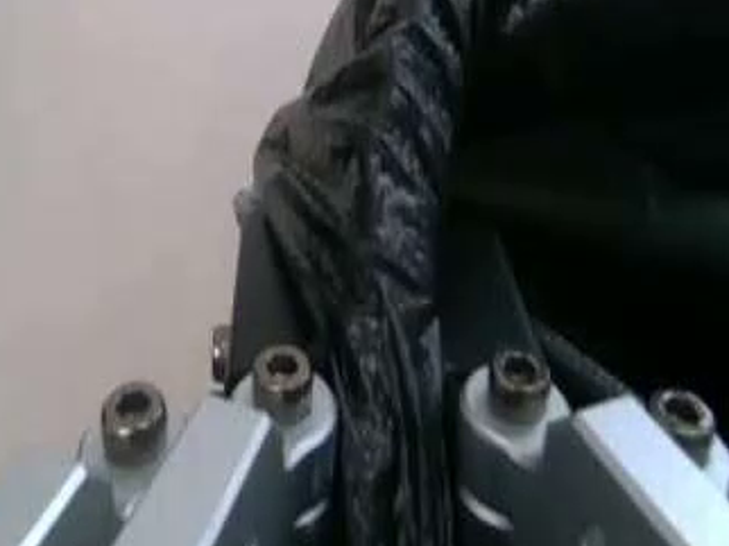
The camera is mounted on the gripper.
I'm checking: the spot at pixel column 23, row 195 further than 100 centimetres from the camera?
Nope
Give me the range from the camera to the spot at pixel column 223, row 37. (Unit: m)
0.659 metres
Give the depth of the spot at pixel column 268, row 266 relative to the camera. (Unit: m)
0.114 metres
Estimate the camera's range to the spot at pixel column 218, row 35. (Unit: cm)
65.2 centimetres
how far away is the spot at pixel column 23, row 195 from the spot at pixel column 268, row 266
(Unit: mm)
440 millimetres
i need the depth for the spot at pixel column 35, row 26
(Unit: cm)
47.1 centimetres
